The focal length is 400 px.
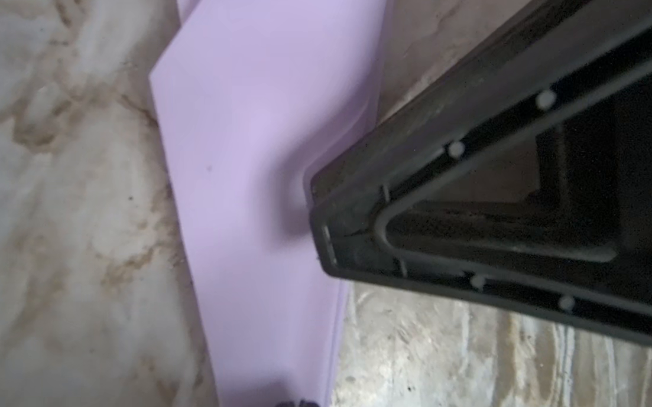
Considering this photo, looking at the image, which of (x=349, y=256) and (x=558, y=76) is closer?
(x=558, y=76)

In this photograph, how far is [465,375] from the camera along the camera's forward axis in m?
0.119

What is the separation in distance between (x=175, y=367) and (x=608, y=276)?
0.091 metres

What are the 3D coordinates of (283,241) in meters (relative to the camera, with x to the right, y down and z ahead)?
(-0.011, 0.009, 0.102)

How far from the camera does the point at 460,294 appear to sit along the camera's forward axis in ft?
0.268

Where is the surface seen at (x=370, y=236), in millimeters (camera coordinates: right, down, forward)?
(9, 6, 82)

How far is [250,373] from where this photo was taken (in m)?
0.096

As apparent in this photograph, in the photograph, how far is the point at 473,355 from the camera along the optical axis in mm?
121

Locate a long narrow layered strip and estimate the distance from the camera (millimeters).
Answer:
(269,105), 104 millimeters

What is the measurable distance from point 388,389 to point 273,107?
0.253 ft

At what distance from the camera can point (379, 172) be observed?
0.251 feet

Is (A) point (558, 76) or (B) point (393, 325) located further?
(B) point (393, 325)

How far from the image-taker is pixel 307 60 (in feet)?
0.357

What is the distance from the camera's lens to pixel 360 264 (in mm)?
84

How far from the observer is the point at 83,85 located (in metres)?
0.089

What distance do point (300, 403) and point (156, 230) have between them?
5.1cm
